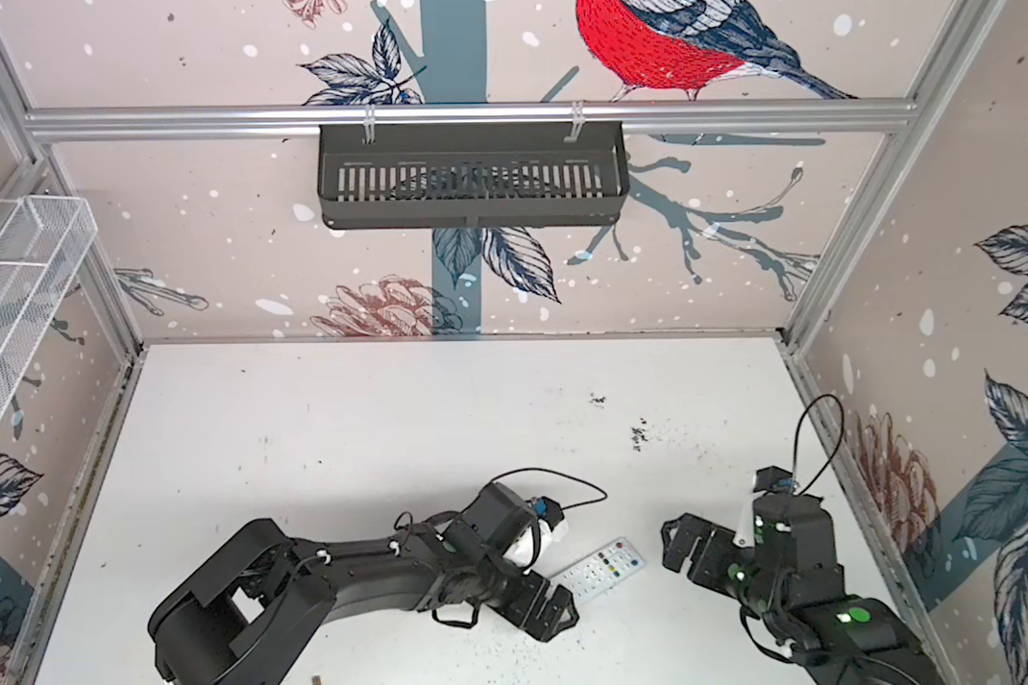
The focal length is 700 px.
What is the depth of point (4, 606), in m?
0.94
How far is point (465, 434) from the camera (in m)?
1.11
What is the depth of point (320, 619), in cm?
51.2
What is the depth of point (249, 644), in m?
0.49
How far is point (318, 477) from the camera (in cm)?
108.5
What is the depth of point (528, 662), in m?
0.87
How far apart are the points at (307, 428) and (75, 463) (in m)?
0.39
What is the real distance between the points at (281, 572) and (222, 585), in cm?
4.7
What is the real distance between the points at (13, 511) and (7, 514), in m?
0.01
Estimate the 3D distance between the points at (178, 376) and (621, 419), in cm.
75.8
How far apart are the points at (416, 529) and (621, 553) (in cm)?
38.3
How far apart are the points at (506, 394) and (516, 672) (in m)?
0.47
